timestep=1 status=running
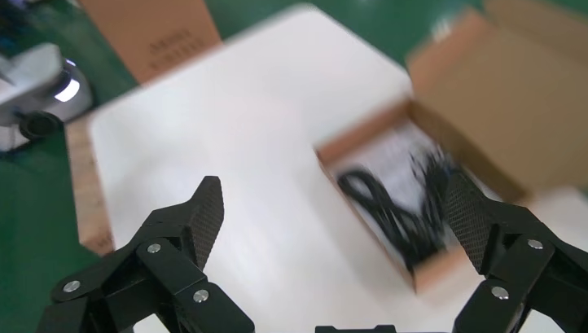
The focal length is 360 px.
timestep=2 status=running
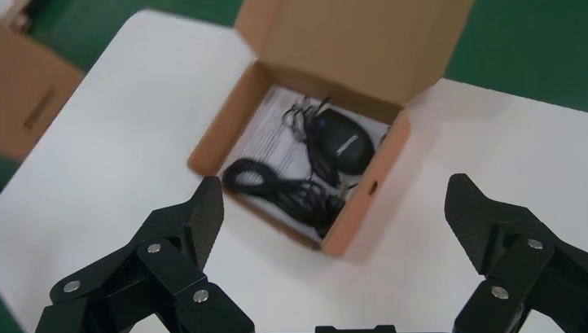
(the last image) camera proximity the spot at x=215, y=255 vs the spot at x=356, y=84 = the spot at x=356, y=84
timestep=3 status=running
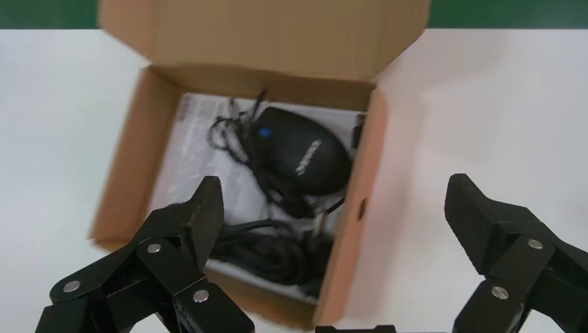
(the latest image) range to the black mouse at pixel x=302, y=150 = 29.1 cm
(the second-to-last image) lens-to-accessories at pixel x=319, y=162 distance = 44.3 cm
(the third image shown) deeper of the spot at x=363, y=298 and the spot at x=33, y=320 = the spot at x=33, y=320
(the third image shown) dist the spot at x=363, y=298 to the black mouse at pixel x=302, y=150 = 12.9 cm
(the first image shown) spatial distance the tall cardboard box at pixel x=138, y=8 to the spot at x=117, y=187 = 104.4 cm
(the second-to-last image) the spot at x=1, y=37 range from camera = 125.8 cm
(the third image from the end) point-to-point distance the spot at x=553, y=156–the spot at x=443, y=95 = 15.7 cm
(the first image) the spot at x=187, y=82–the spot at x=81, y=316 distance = 73.9 cm
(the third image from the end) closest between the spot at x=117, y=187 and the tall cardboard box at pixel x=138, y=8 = the spot at x=117, y=187
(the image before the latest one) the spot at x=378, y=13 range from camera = 41.4 cm
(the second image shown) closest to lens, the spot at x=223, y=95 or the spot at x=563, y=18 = the spot at x=223, y=95
